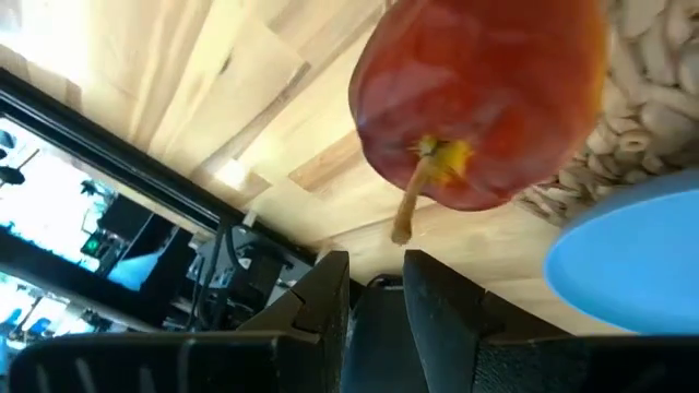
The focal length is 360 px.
**Does the camera see the surface at (672, 137) from a shorter distance than the surface at (485, 105)? Return a boolean.**
false

**Does the camera see the surface at (553, 268) from a shorter distance than the surface at (94, 108)? Return a boolean.**
true

**Does the camera see the surface at (509, 206) from a shorter distance than the surface at (667, 137)? Return a boolean.**
false

**What distance is the surface at (424, 330) from the camera at?**
Looks like 8.9 centimetres.

**Can you measure the surface at (667, 137) to the surface at (509, 206)?**
Straight line: 11.4 centimetres.

